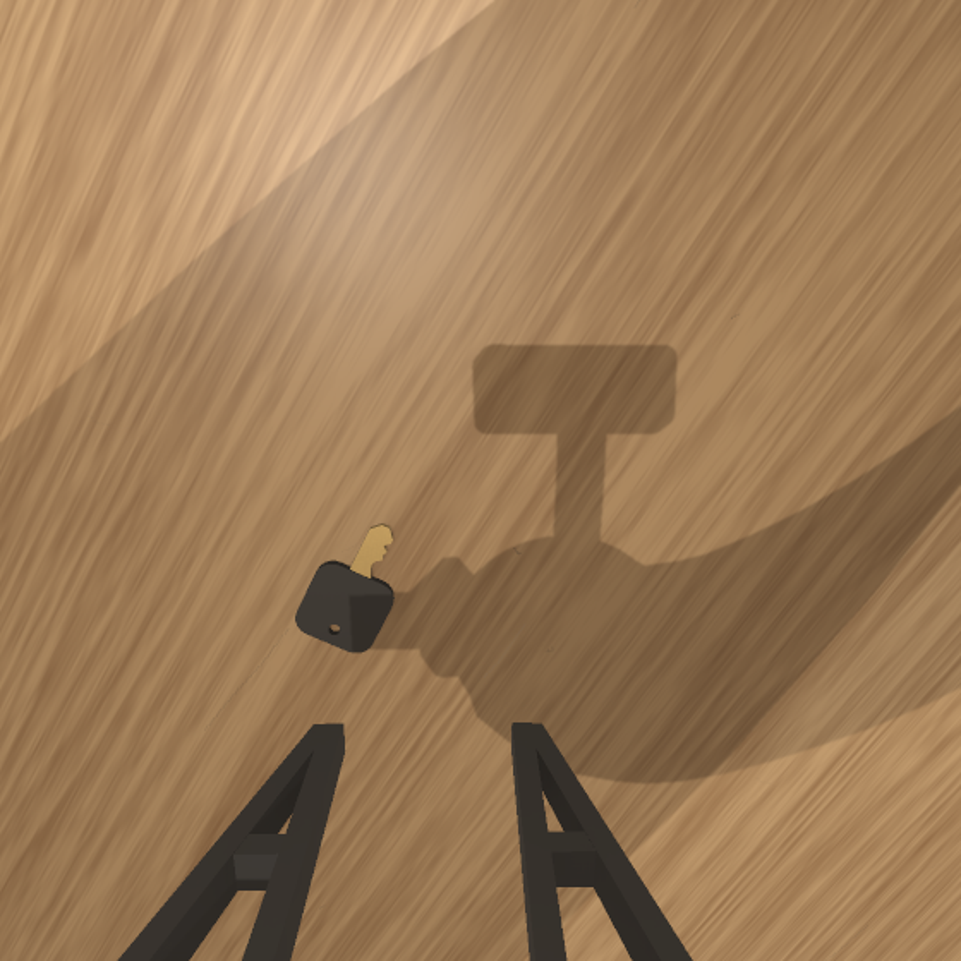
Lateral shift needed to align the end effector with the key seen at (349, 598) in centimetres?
left 3.4 cm
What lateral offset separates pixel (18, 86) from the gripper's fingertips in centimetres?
left 11.5 cm
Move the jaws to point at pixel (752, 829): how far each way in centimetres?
right 11.5 cm, then down 13.4 cm
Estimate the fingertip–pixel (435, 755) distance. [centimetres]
about 15.6 cm
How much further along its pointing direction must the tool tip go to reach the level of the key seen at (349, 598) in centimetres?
about 11.8 cm
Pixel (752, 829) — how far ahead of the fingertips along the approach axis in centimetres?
about 12.6 cm
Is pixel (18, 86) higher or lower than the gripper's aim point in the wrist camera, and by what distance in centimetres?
up 11.9 cm
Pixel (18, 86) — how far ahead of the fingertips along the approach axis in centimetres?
about 11.7 cm
